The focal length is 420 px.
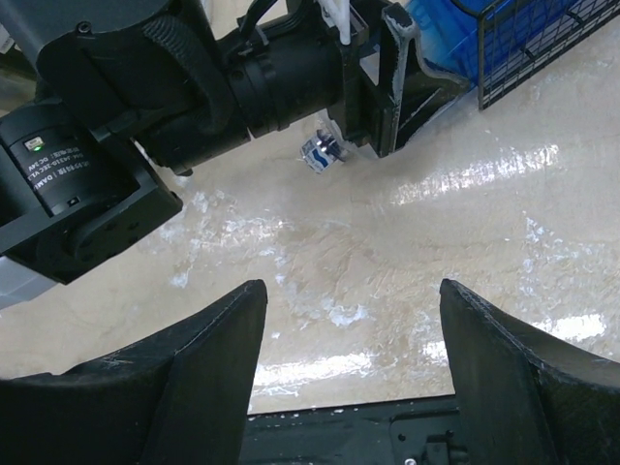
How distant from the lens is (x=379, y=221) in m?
0.365

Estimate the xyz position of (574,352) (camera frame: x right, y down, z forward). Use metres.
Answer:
(0.054, 0.025, 0.080)

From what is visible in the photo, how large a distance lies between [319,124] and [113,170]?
0.209 metres

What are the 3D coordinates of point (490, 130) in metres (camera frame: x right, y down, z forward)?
(0.148, -0.084, 0.331)

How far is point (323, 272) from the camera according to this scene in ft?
1.261

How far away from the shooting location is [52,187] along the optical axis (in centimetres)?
20.5

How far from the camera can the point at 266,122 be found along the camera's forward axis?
0.796ft

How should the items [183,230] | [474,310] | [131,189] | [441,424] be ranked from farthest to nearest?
[183,230], [441,424], [131,189], [474,310]

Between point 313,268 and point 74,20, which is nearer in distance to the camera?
point 74,20

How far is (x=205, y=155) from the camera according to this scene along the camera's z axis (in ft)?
0.800

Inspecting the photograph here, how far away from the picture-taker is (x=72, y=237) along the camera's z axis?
21.5 cm

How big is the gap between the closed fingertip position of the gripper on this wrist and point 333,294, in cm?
23.5

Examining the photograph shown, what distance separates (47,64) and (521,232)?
0.314 m

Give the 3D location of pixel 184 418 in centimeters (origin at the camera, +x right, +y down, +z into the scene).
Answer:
(-2.4, 3.5, 8.2)

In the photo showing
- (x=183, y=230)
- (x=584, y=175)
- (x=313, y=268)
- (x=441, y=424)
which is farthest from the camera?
(x=183, y=230)

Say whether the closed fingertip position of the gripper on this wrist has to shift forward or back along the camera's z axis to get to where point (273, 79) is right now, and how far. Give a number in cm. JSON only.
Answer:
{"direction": "forward", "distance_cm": 8.2}

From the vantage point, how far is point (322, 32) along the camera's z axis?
227 millimetres

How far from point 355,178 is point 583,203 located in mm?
187

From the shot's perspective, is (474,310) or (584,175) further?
(584,175)

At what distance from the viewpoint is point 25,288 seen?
0.741ft

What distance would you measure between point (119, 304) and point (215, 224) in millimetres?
146

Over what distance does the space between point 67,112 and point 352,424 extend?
31.6cm

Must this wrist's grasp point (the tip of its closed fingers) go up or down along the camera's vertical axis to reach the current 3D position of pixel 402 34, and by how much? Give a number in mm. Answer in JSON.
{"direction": "up", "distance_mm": 122}

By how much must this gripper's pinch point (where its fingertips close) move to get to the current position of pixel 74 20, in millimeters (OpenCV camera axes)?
(-94, -100, 5)

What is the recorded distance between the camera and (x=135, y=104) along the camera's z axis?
0.643 feet

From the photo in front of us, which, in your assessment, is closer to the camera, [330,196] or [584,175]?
[584,175]
